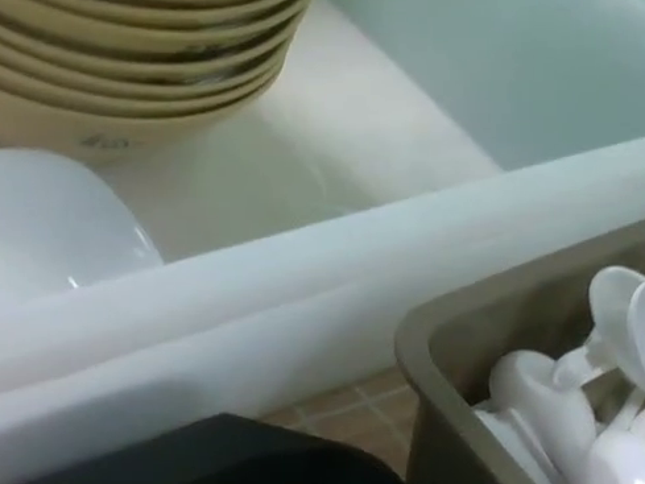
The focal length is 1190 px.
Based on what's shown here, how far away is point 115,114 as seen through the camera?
54.8 cm

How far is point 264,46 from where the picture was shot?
57.0 centimetres

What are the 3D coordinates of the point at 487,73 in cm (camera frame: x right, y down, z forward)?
(10.7, -11.0, 76.9)

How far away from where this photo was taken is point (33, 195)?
50.6 centimetres

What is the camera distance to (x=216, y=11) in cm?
52.3

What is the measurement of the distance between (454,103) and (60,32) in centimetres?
35.1

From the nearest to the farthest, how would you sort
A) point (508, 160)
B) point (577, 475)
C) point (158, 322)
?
point (158, 322), point (577, 475), point (508, 160)

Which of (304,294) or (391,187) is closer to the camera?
(304,294)

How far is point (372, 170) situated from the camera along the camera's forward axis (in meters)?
0.726

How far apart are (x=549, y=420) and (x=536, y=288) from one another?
0.216 feet

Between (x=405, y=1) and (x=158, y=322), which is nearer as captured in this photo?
(x=158, y=322)

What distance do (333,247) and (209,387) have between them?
0.294 feet

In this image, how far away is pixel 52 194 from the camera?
0.508 meters

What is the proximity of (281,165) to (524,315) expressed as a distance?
8.54 inches

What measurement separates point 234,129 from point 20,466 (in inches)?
12.26

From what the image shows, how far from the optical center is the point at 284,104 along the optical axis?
0.747 m

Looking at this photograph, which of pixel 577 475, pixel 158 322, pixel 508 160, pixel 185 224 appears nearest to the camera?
pixel 158 322

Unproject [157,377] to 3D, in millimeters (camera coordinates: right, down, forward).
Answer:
(-61, 50, 449)

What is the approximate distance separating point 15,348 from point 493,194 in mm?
220

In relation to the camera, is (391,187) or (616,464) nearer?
(616,464)

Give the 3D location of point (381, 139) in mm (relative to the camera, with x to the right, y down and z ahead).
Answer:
(38, -65, 754)

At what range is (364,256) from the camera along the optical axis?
0.439m

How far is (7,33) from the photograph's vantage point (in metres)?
0.509
